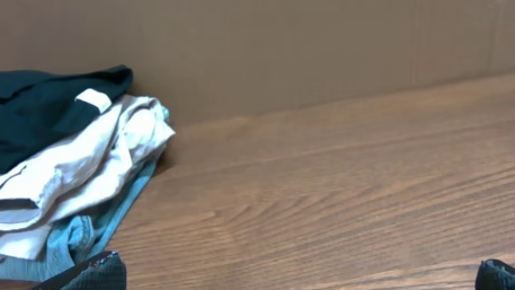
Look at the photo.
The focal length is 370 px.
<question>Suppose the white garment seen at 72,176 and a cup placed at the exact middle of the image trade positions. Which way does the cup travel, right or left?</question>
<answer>Left</answer>
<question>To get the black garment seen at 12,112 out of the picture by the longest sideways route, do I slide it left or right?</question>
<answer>Right</answer>
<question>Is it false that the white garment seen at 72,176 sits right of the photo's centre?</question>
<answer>Yes</answer>
